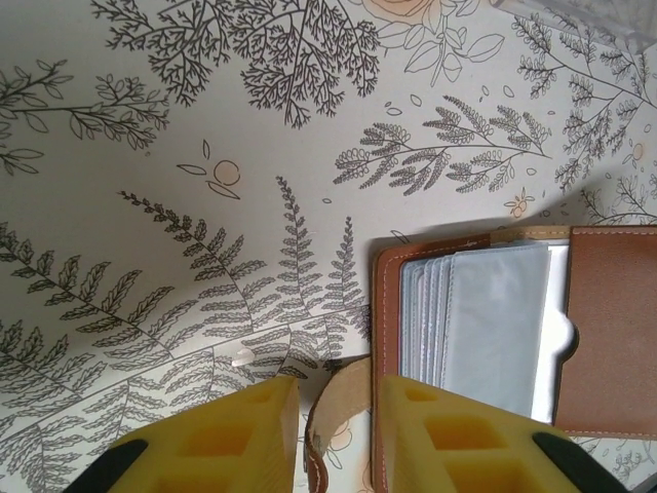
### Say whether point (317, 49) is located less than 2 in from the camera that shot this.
No

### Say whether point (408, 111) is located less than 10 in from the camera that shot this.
Yes

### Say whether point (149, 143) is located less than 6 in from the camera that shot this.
Yes

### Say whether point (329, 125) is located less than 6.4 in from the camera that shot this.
Yes

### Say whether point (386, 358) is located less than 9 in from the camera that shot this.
Yes

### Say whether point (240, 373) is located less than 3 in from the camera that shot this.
No

